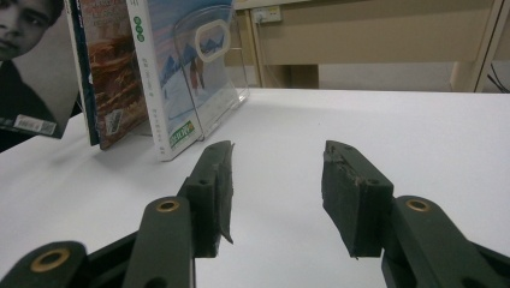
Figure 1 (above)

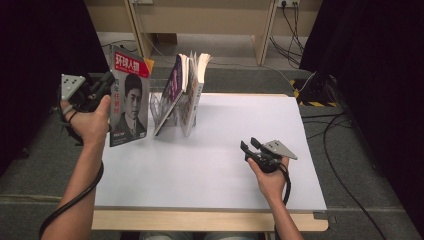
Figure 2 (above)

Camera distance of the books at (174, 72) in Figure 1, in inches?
11.2 inches
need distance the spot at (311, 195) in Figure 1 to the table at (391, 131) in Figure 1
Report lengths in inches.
5.4 inches
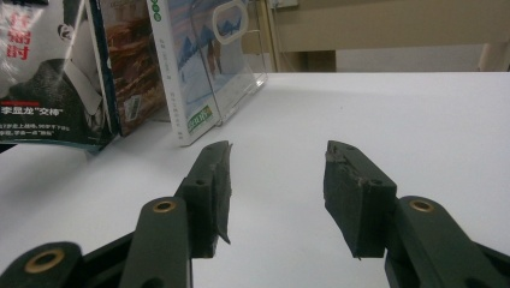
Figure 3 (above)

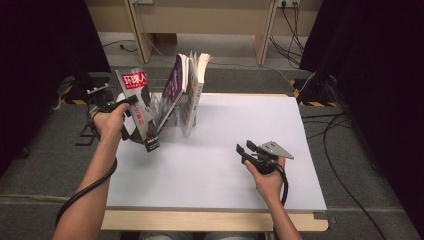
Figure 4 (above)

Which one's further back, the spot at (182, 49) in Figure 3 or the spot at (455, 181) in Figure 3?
The spot at (182, 49) in Figure 3
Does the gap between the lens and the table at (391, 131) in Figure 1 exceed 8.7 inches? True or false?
True
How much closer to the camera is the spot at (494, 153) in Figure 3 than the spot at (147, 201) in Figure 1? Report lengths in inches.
2.1 inches
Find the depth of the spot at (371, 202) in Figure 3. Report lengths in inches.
2.8 inches
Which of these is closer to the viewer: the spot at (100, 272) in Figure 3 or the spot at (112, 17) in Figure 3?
The spot at (100, 272) in Figure 3
